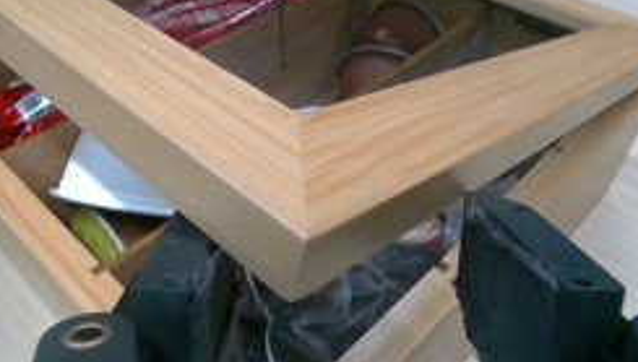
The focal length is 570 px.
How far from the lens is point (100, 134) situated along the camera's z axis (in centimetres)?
9.4

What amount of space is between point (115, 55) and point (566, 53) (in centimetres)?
14.9

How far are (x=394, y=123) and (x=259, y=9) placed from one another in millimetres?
188

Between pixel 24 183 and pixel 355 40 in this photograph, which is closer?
pixel 24 183

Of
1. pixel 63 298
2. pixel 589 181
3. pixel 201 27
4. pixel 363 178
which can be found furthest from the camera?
pixel 201 27

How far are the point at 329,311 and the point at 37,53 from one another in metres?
0.123

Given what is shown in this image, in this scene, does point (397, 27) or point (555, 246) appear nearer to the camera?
point (555, 246)

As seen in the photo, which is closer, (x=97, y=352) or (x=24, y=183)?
(x=97, y=352)

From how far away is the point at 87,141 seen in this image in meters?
0.196

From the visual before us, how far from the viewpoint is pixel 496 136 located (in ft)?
0.353

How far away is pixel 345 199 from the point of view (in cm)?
7.8

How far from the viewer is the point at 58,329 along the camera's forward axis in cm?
6.5

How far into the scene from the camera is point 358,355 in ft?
0.458

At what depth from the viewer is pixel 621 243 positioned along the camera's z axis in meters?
0.264

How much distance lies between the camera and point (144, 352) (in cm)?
6.7

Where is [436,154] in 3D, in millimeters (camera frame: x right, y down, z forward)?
(19, -4, 95)

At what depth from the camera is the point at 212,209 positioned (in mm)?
80

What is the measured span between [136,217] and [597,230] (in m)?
0.209

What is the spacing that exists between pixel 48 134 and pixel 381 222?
6.42 inches

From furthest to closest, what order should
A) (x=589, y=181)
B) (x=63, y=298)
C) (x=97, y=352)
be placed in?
(x=589, y=181)
(x=63, y=298)
(x=97, y=352)

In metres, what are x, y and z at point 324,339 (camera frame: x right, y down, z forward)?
(0.002, 0.053, 0.186)

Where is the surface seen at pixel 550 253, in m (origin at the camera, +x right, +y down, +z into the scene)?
(0.031, 0.010, 0.077)

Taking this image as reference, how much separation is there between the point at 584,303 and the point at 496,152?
0.150 feet
